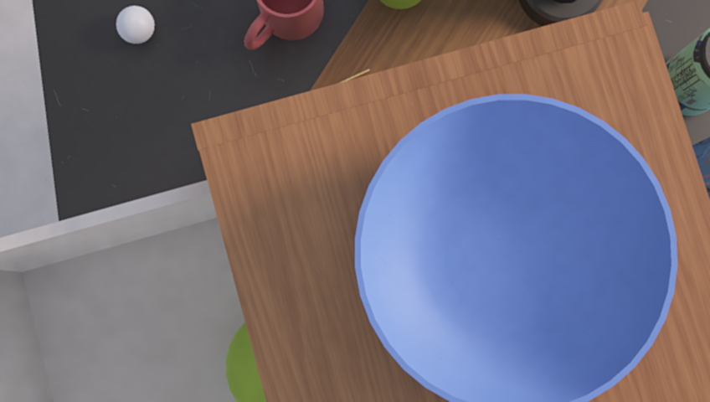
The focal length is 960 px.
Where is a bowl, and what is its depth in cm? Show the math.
Pixel: (516, 252)
Edge pixels: (355, 247), (676, 247)
Span in the image = 676 - 355 = 321 px
Physical span ≈ 16.1 cm
Depth = focal length × physical span / span in the image = 960 × 16.1 / 321 = 48.1 cm
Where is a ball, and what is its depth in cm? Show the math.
Pixel: (135, 24)
Edge pixels: (116, 24), (153, 24)
Span in the image = 153 - 116 = 37 px
Physical span ≈ 3.8 cm
Depth = focal length × physical span / span in the image = 960 × 3.8 / 37 = 98.6 cm
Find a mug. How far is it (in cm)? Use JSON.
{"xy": [285, 23], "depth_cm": 99.3}
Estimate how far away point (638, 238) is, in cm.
50.2
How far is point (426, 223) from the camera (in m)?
0.518
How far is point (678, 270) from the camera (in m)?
0.520
